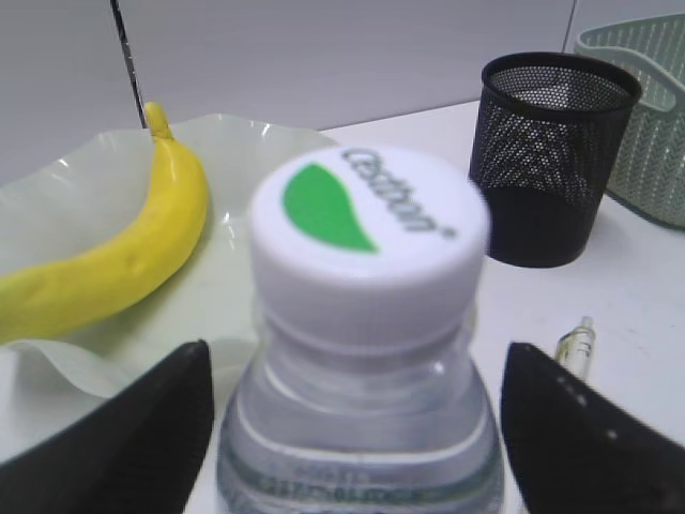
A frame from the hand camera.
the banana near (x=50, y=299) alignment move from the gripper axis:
13 centimetres to the left; 3 centimetres down.
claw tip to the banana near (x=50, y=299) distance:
16 centimetres.
